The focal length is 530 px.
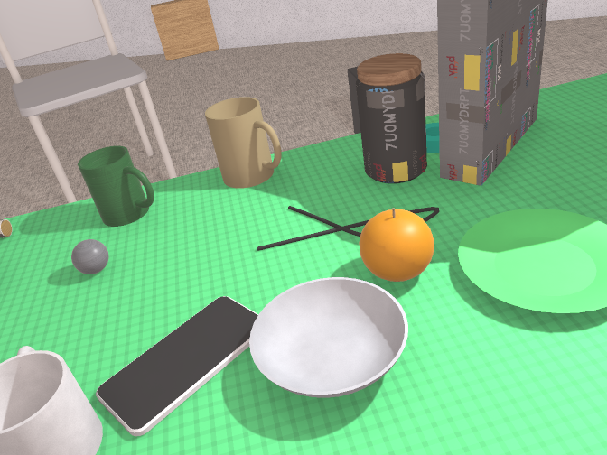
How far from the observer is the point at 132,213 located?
29.27 inches

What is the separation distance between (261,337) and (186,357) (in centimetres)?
7.8

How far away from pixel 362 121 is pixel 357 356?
1.096 ft

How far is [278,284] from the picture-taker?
0.587 m

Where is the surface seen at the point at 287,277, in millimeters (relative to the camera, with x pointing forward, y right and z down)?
(594, -18, 56)

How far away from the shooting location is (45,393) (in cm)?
46.8

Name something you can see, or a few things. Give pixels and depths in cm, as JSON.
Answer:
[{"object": "mug", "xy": [242, 142], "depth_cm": 74.1}, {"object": "ball", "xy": [89, 256], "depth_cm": 63.4}, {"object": "bowl", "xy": [329, 337], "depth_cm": 50.5}]

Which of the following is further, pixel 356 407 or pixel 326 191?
pixel 326 191

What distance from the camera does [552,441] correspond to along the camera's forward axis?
0.390 metres

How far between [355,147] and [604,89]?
0.418 metres

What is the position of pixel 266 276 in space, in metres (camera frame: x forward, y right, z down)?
(0.602, -0.041, 0.056)

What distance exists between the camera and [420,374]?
45.8 cm

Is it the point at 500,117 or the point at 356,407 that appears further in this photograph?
the point at 500,117

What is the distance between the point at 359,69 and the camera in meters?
0.667

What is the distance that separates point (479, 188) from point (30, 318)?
1.846 ft

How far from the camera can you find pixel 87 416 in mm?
436

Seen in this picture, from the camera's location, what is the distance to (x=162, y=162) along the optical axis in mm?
2348
